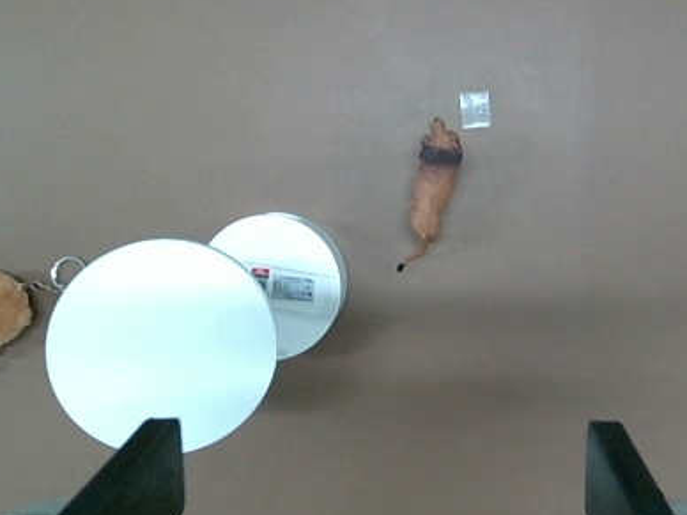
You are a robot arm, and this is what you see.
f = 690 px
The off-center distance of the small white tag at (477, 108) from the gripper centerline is 2 in right.
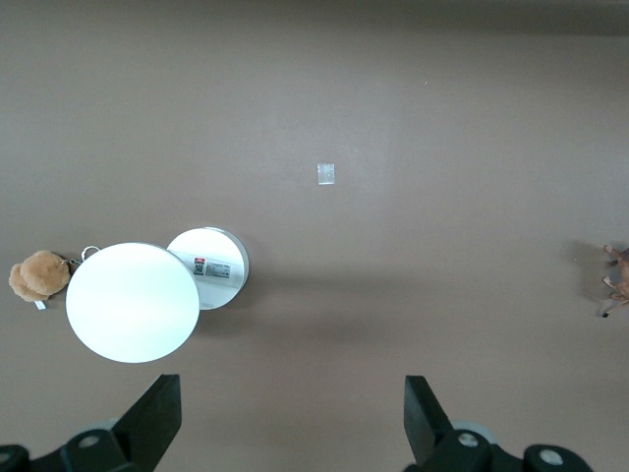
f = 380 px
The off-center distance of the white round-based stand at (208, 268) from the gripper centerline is 6 in left.
